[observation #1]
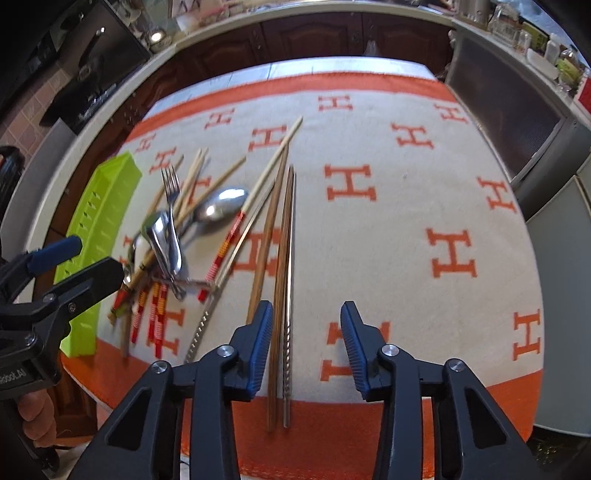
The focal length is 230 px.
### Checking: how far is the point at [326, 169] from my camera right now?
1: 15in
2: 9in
2: 9in

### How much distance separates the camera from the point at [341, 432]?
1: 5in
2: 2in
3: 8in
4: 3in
1: 5in

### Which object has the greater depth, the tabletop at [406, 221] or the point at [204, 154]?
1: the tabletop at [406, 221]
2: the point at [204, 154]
2: the point at [204, 154]

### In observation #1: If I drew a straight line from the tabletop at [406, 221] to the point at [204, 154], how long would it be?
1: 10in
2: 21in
1: 10in

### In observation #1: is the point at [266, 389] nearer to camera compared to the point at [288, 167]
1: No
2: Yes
2: Yes

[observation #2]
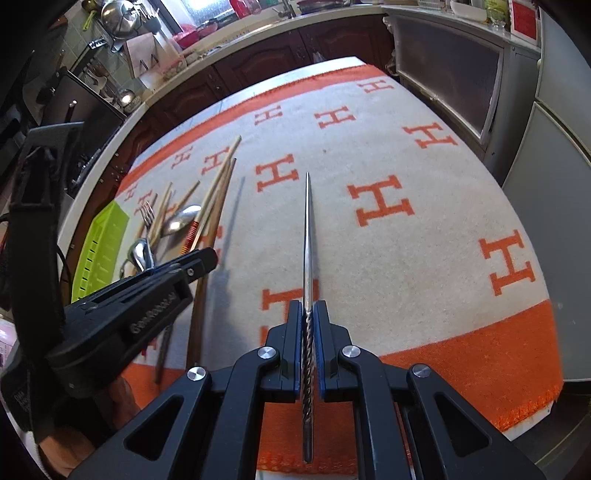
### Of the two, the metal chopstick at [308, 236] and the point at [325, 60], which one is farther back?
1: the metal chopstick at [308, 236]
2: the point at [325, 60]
2: the point at [325, 60]

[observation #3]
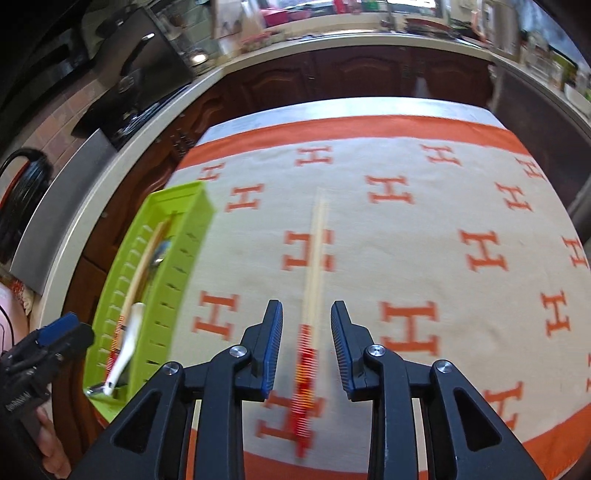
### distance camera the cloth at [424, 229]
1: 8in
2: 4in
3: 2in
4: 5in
1: 8in

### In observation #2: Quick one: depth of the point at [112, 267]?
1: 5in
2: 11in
2: 11in

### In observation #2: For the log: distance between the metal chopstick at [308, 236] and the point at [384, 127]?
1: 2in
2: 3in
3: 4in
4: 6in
4: 6in

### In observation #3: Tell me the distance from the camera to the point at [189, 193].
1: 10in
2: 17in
1: 10in

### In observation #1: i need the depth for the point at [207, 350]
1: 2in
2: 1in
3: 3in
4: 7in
4: 7in

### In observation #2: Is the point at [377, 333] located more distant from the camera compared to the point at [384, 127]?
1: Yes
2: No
2: No

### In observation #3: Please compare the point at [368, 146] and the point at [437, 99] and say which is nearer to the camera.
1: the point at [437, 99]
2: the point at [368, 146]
2: the point at [368, 146]

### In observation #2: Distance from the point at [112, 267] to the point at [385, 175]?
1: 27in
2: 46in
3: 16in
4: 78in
3: 16in

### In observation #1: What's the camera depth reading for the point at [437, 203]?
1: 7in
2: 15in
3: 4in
1: 7in

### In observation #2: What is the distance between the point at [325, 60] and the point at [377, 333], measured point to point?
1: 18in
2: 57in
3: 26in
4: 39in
4: 39in

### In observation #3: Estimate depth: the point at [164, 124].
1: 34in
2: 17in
2: 17in

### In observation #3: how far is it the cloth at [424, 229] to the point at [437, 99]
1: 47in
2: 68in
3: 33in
3: 33in

